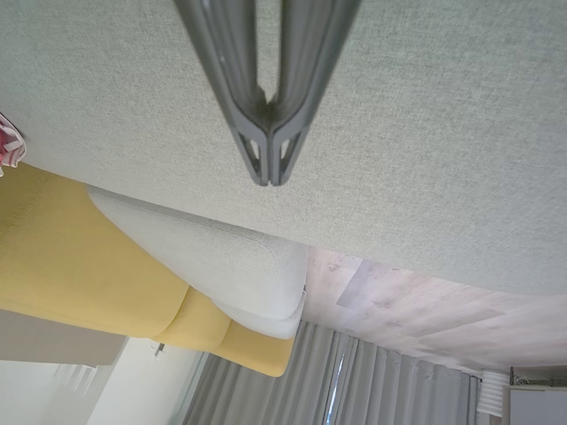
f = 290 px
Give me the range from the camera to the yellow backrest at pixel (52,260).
I'd say 75.1 centimetres.
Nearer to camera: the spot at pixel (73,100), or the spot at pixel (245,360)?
It looks like the spot at pixel (73,100) is nearer.
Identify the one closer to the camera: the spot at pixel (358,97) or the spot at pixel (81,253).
The spot at pixel (358,97) is nearer the lens.
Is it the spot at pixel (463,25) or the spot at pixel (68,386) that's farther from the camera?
The spot at pixel (68,386), by depth.
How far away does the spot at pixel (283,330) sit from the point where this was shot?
I'd estimate 204.5 centimetres.
